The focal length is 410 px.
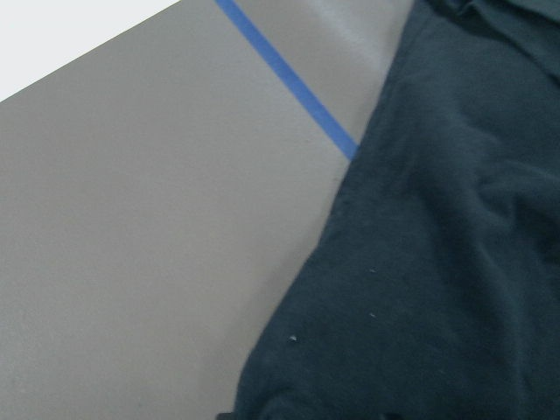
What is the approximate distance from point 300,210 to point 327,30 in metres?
0.13

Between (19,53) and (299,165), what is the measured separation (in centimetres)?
20.5

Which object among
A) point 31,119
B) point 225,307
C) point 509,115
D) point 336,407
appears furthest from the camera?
point 31,119

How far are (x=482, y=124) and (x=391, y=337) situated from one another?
0.13m

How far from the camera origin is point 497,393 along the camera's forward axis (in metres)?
0.18

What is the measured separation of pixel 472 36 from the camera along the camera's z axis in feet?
0.84

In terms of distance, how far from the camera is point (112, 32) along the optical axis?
27.3cm

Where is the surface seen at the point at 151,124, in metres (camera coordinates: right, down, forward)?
(-0.080, -0.054, 0.252)

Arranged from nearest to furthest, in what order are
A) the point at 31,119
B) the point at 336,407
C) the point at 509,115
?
1. the point at 336,407
2. the point at 509,115
3. the point at 31,119

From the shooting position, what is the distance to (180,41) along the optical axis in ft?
0.89

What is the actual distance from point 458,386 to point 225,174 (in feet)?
0.53

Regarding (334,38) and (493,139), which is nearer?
(493,139)

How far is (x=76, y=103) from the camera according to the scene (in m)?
0.26

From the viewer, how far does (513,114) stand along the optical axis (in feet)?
0.78

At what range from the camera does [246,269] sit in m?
0.22

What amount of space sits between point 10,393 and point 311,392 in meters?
0.15

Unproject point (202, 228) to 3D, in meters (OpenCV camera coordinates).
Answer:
(-0.044, 0.009, 0.229)

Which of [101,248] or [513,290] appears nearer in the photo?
[513,290]

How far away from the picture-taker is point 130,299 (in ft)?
0.71

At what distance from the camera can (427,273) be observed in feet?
0.66

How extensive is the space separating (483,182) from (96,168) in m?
0.22

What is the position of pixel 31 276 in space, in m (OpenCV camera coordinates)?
(-0.137, 0.035, 0.223)

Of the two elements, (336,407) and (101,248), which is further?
(101,248)
